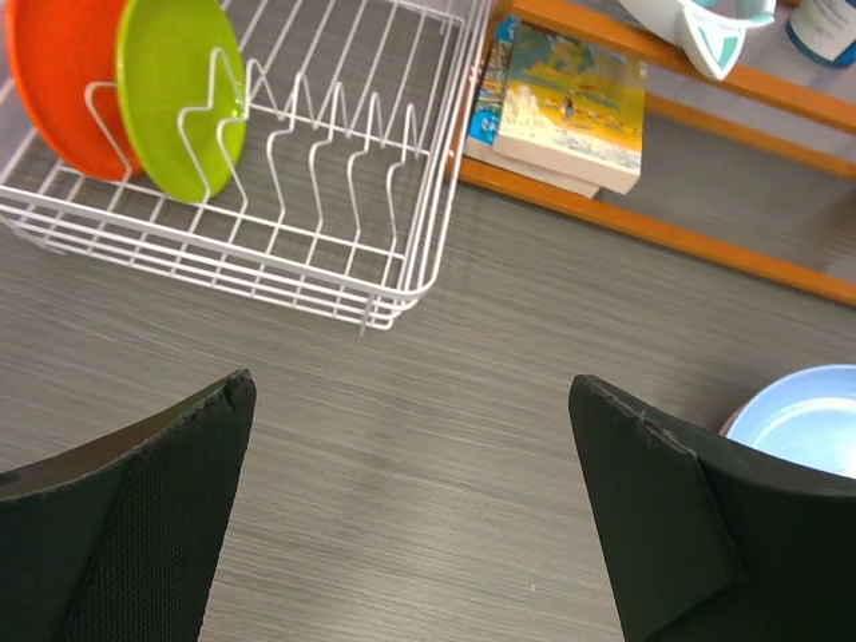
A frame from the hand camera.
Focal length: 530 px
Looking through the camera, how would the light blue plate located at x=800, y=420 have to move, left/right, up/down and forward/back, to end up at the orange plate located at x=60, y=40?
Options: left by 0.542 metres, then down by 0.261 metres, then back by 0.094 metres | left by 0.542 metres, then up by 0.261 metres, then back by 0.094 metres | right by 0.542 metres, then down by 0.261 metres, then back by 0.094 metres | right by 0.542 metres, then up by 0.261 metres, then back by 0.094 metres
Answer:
left by 0.542 metres, then up by 0.261 metres, then back by 0.094 metres
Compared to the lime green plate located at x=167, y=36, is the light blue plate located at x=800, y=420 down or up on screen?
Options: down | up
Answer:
down
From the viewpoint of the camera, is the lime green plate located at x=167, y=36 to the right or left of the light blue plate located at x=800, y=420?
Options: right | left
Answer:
left
